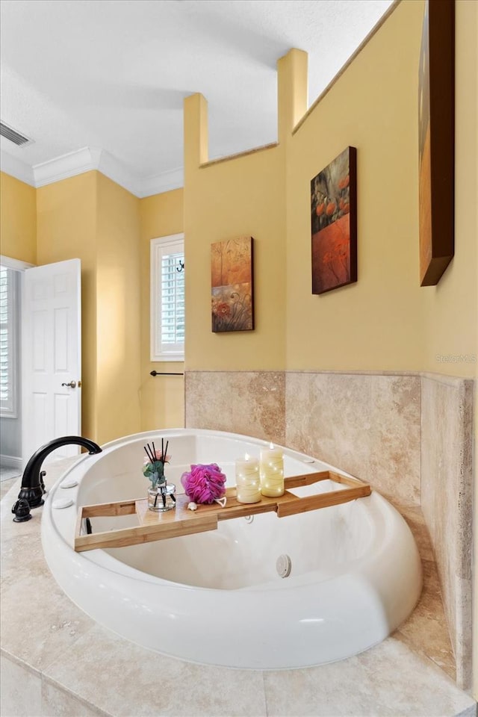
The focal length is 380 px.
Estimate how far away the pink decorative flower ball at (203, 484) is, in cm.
101.6
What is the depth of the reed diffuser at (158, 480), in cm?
106.2
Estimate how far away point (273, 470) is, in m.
1.091
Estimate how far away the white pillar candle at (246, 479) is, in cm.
102.0
